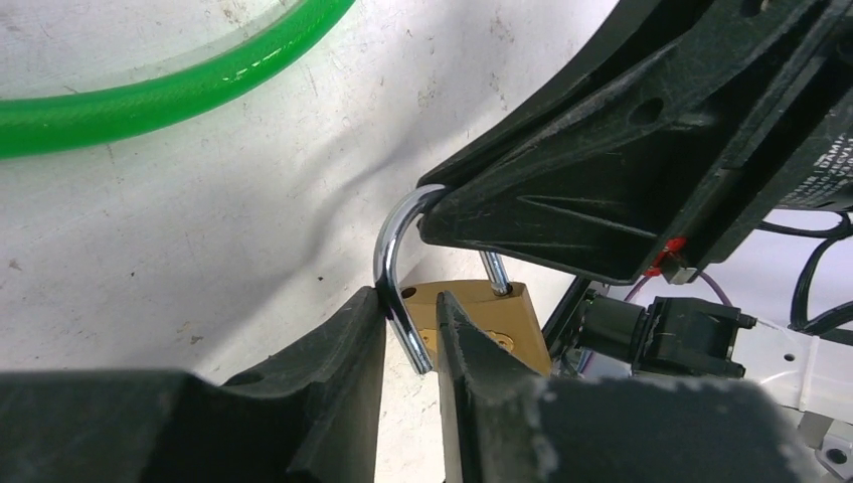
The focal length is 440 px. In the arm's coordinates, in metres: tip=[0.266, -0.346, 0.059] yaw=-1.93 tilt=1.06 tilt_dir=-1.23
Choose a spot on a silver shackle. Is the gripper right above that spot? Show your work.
Silver shackle: pixel (424, 196)
Where the gripper would land: (320, 269)
Gap right in the picture: about 0.016 m
Gap up in the picture: about 0.032 m
Picture right, in the arm's axes = (cos(yaw), sin(yaw)) = (cos(-1.93), sin(-1.93)) = (-0.352, -0.936)
Picture up, in the arm's axes = (-sin(yaw), cos(yaw)) = (0.936, -0.352)
Move = gap right * picture right + gap up * picture up = 0.016 * (-0.352, -0.936) + 0.032 * (0.936, -0.352) = (0.024, -0.026) m
Target = tip + move = (0.266, -0.346) + (0.024, -0.026) = (0.290, -0.372) m
Length of the move = sqrt(0.024^2 + (-0.026)^2) = 0.035 m
Lined up (within 0.02 m)? 0.035 >= 0.02, so no
